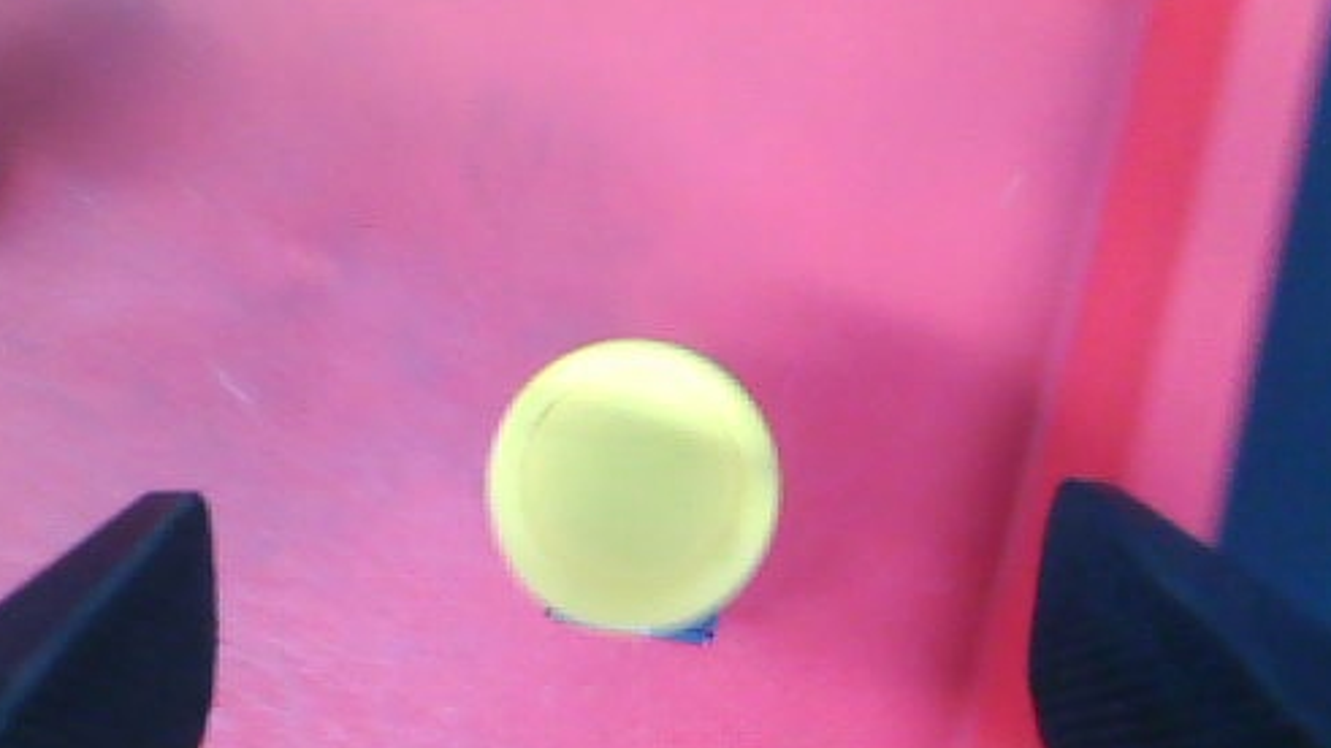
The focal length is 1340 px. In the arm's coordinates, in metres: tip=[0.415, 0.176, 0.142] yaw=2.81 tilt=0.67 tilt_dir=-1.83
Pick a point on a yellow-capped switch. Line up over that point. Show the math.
Yellow-capped switch: at (632, 483)
Going straight down, the gripper lands at: (649, 613)
Offset right in the picture ≈ -0.002 m
Offset up in the picture ≈ 0.017 m
Picture right, in the arm's axes = (cos(yaw), sin(yaw)) = (cos(2.81), sin(2.81)) = (-0.946, 0.326)
Picture up, in the arm's axes = (-sin(yaw), cos(yaw)) = (-0.326, -0.946)
Move = offset right × picture right + offset up × picture up = -0.002 × (-0.946, 0.326) + 0.017 × (-0.326, -0.946) = (-0.004, -0.017) m
Goal = tip + move = (0.415, 0.176) + (-0.004, -0.017) = (0.411, 0.159) m
Length of the move = √((-0.004)² + (-0.017)²) = 0.017 m
Lined up to begin with (within 0.02 m)? 0.017 < 0.02, so yes
